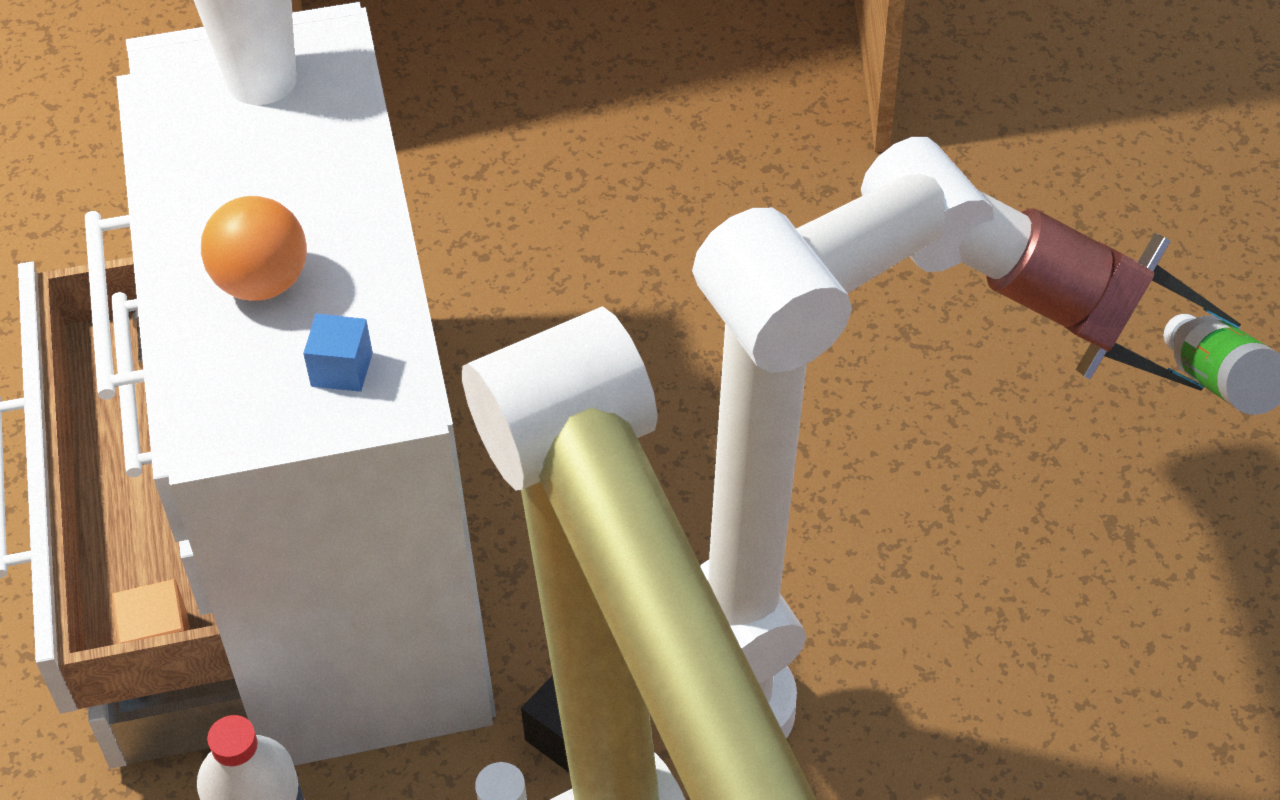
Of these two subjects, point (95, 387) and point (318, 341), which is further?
point (95, 387)

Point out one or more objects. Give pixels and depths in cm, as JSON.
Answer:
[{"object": "ball", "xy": [253, 248], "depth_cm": 128.5}, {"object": "bottle", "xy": [1226, 361], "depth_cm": 144.8}]

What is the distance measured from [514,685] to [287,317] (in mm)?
380

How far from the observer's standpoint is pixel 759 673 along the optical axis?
1.43 metres

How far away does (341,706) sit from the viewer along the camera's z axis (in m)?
1.47

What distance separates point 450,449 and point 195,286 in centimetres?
21.1

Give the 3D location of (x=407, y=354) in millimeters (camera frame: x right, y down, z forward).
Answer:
(-146, -29, 1304)

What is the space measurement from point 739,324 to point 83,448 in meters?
0.65

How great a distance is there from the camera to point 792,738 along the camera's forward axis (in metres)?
1.53

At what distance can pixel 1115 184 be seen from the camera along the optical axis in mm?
1874

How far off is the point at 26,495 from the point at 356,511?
0.49 m

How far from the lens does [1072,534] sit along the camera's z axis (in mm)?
1636

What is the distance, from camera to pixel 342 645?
1.42 metres

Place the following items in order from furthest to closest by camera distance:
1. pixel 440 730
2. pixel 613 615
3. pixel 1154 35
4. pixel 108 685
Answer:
pixel 1154 35 > pixel 440 730 > pixel 108 685 > pixel 613 615

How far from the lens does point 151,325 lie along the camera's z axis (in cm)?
134.3

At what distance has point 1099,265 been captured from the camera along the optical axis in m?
1.44

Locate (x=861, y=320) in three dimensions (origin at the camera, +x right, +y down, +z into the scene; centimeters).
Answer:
(19.0, -6.8, 177.9)

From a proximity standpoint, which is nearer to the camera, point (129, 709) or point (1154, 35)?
point (129, 709)
